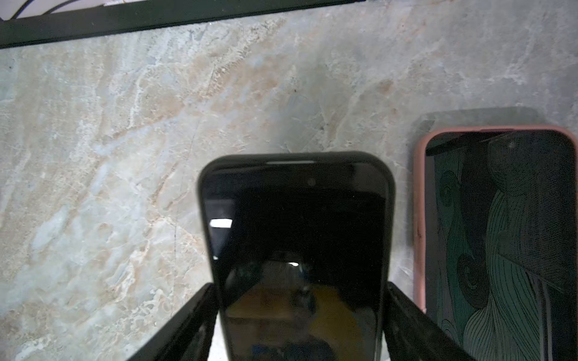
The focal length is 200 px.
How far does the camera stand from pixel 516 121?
11.3 cm

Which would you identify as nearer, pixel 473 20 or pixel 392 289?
pixel 392 289

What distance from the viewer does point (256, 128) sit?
5.09 inches

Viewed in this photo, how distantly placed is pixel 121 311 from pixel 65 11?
205mm

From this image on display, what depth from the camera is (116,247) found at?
0.138 metres

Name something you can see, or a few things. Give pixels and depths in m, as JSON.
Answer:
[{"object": "pink-cased phone", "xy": [500, 234], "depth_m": 0.103}]

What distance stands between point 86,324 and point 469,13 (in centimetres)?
30.5

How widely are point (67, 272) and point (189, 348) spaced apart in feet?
0.466

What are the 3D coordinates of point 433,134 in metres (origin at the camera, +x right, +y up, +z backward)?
(0.072, 0.022, -0.108)

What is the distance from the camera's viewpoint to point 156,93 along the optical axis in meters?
0.138

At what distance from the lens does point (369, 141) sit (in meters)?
0.122

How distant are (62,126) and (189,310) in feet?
0.547

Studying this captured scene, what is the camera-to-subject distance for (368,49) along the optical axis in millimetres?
123

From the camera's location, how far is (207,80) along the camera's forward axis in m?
0.134

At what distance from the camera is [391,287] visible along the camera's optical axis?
0.259 ft

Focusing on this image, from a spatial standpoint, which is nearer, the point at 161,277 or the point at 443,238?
the point at 443,238

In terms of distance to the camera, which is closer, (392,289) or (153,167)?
(392,289)

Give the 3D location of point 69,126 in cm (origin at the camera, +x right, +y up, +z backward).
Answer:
(-16.2, 3.4, -14.4)
